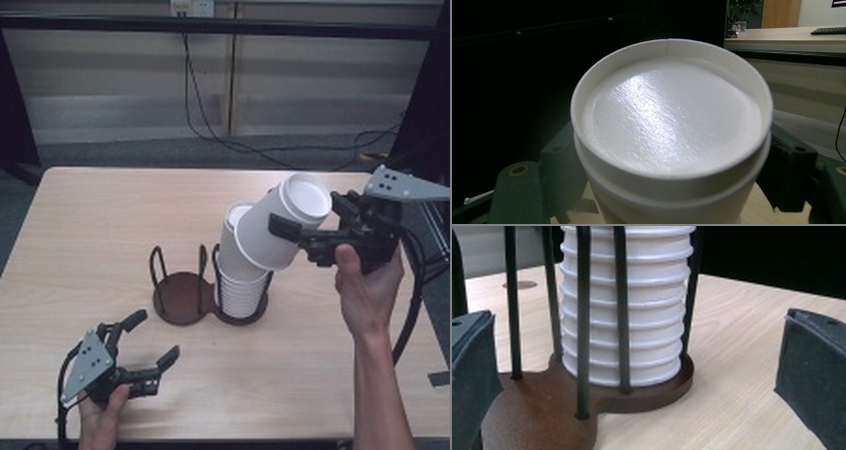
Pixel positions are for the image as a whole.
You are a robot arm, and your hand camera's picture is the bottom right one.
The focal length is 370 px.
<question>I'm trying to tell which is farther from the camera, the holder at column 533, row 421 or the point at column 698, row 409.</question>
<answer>I'd go with the point at column 698, row 409.</answer>
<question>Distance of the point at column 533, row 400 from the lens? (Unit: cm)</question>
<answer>Looks like 22.1 cm.</answer>
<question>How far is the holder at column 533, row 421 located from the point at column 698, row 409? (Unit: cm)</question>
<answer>The distance is about 10.5 cm.</answer>
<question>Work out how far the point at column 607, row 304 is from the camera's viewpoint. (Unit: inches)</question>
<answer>Its depth is about 8.7 in.</answer>
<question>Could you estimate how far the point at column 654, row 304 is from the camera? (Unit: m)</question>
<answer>I'd estimate 0.226 m.</answer>
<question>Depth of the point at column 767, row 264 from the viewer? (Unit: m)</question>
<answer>Somewhere near 0.733 m.</answer>
